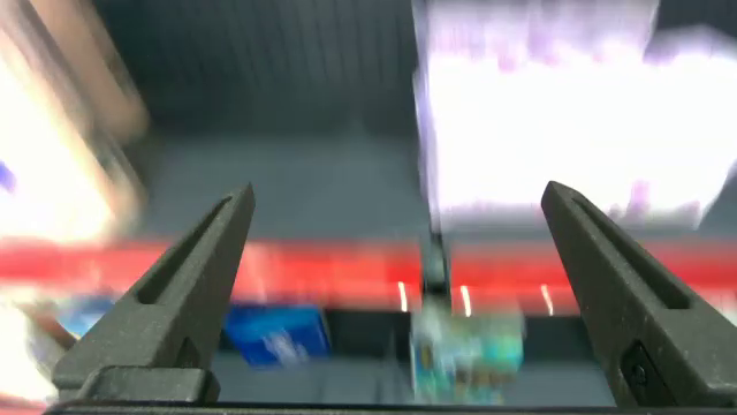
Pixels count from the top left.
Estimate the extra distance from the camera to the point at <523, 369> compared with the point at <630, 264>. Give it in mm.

545 mm farther.

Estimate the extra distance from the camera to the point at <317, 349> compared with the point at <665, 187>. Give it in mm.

387 mm farther.

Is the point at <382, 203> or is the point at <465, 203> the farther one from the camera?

The point at <382, 203> is the more distant one.

